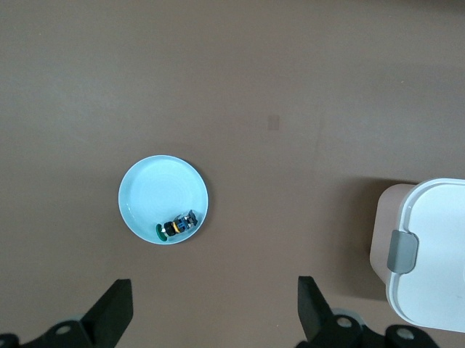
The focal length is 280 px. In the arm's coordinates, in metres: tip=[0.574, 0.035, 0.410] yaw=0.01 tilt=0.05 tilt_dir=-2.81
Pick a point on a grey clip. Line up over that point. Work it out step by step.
Grey clip: pixel (404, 243)
Where the gripper would land: (239, 186)
Offset right in the picture ≈ 0.253 m
Offset up in the picture ≈ -0.071 m
Picture right, in the arm's axes = (cos(yaw), sin(yaw)) = (cos(0.01), sin(0.01)) = (1.000, 0.010)
Picture up, in the arm's axes = (-sin(yaw), cos(yaw)) = (-0.010, 1.000)
Move = offset right × picture right + offset up × picture up = 0.253 × (1.000, 0.010) + (-0.071) × (-0.010, 1.000) = (0.254, -0.068) m
Target = tip + move = (0.574, 0.035) + (0.254, -0.068) = (0.828, -0.033) m
Length of the move = √(0.254² + (-0.068)²) = 0.263 m
Lined up already (within 0.02 m)? 0.263 ≥ 0.02, so no
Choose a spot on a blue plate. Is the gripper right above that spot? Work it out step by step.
Blue plate: pixel (162, 186)
Where the gripper would land: (239, 186)
Offset right in the picture ≈ -0.160 m
Offset up in the picture ≈ 0.003 m
Picture right, in the arm's axes = (cos(yaw), sin(yaw)) = (cos(0.01), sin(0.01)) = (1.000, 0.010)
Picture up, in the arm's axes = (-sin(yaw), cos(yaw)) = (-0.010, 1.000)
Move = offset right × picture right + offset up × picture up = -0.160 × (1.000, 0.010) + 0.003 × (-0.010, 1.000) = (-0.160, 0.001) m
Target = tip + move = (0.574, 0.035) + (-0.160, 0.001) = (0.414, 0.036) m
Length of the move = √((-0.160)² + 0.001²) = 0.160 m
Lined up (within 0.02 m)? 0.160 ≥ 0.02, so no
